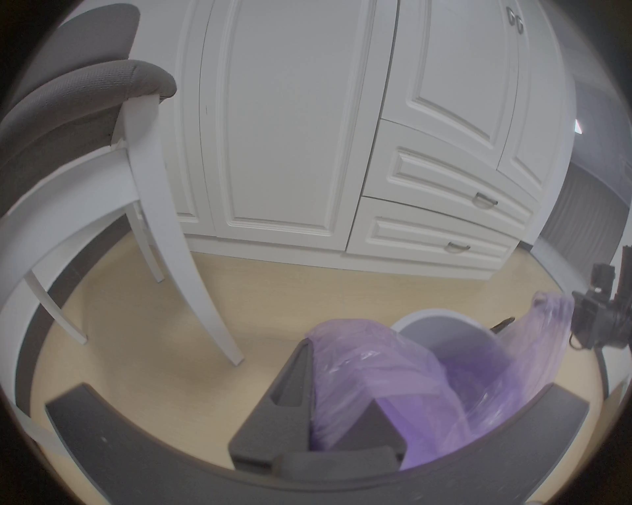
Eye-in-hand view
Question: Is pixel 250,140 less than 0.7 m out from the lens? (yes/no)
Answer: yes

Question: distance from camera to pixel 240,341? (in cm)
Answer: That's 34.0 cm.

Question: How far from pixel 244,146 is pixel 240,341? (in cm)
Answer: Approximately 44.2 cm.

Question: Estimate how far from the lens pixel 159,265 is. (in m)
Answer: 0.470 m, roughly.

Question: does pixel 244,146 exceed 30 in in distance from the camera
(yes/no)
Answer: no

